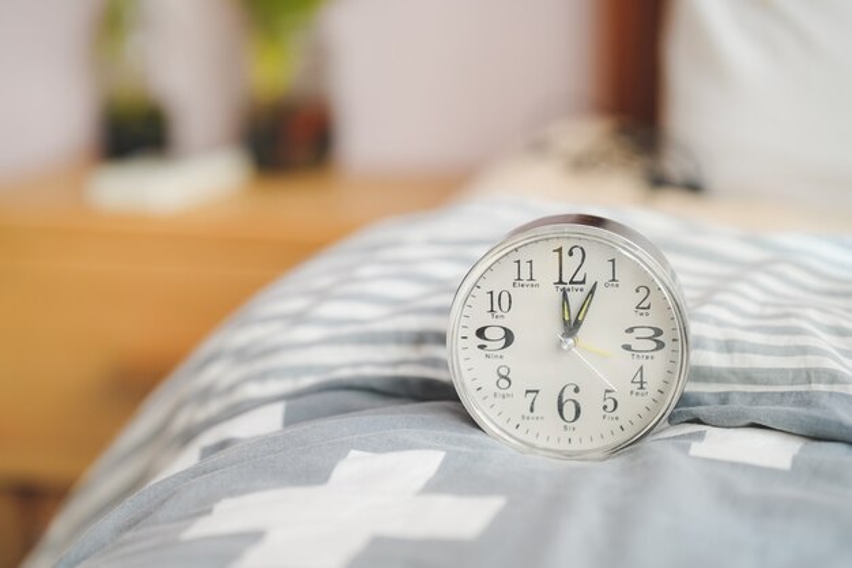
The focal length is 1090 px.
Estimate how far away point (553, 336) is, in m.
0.64
